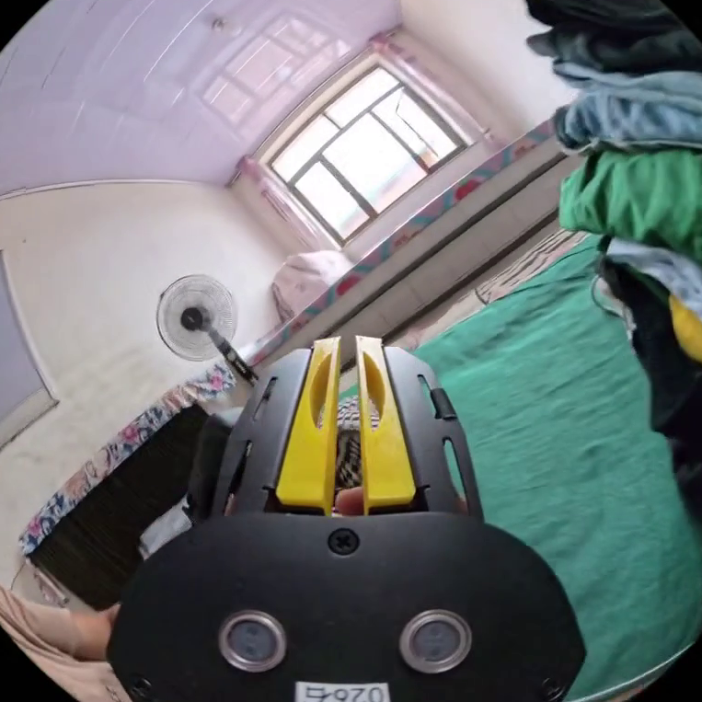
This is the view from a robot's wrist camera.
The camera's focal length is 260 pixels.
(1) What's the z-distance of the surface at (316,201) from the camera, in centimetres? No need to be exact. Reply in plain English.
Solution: From the lens, the surface at (316,201) is about 377 cm away.
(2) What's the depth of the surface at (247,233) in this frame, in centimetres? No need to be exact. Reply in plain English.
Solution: From where the picture was taken, the surface at (247,233) is about 347 cm away.
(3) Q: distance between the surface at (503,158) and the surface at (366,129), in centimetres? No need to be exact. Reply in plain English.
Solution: The distance from the surface at (503,158) to the surface at (366,129) is 307 cm.
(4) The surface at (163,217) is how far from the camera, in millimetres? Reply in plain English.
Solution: The estimated depth of the surface at (163,217) from the camera is 2389 mm.
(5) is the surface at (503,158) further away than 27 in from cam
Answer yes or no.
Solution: Yes.
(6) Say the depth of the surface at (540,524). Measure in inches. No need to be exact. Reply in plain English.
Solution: Along the camera's viewing axis, the surface at (540,524) is 9 in out.
